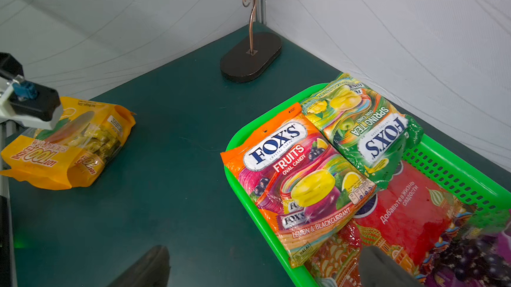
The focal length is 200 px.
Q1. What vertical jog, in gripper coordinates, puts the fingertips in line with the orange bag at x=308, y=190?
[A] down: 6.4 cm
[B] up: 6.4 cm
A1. A

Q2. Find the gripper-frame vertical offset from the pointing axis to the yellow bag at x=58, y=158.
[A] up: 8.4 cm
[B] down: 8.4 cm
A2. B

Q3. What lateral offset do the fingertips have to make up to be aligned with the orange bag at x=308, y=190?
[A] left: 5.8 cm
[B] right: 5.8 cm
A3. B

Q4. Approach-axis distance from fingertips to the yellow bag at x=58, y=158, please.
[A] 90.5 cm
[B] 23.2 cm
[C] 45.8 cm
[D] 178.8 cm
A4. B

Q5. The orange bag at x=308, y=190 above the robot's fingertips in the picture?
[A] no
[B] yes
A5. B

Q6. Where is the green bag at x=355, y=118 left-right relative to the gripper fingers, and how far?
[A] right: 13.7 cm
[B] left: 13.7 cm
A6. A

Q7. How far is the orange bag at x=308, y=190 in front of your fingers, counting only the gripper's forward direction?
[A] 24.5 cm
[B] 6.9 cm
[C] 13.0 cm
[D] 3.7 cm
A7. C

